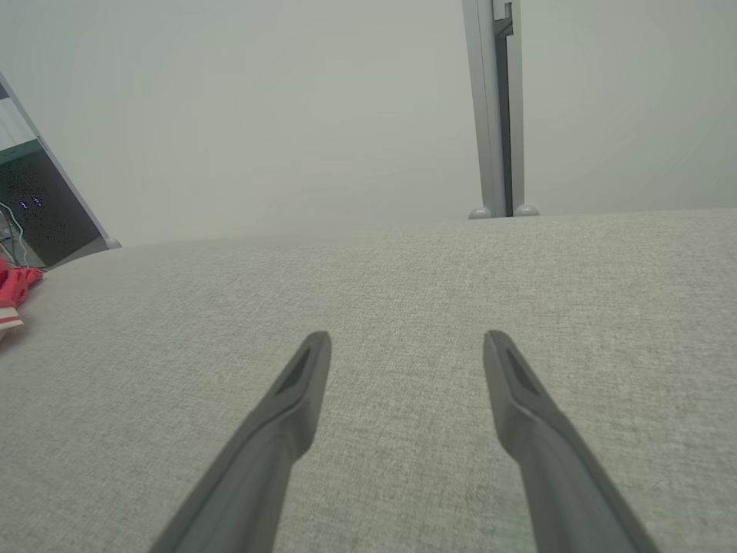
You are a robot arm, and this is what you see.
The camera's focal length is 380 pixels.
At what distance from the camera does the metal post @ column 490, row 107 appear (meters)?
0.543 meters
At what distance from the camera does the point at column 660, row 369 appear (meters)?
0.128 meters
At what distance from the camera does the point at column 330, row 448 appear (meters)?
0.137 meters
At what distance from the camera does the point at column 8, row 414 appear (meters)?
0.218 meters
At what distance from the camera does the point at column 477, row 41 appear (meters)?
0.503 meters
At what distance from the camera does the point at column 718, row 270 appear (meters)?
0.171 meters
